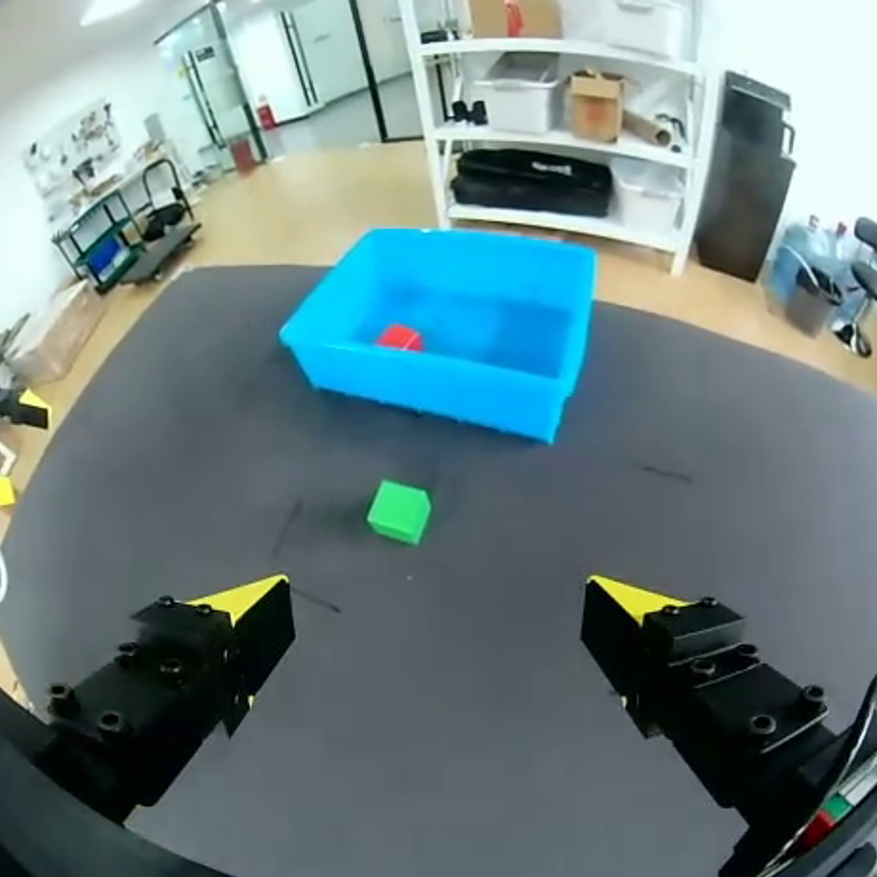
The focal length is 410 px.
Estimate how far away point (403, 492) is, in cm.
26.1
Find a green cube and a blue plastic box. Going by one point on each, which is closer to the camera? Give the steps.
Green cube: pixel (399, 515), depth: about 25.4 cm
Blue plastic box: pixel (496, 304), depth: about 38.4 cm
Comparison: 25.4 < 38.4
Closer: green cube
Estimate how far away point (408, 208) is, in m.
1.886
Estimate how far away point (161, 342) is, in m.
0.444
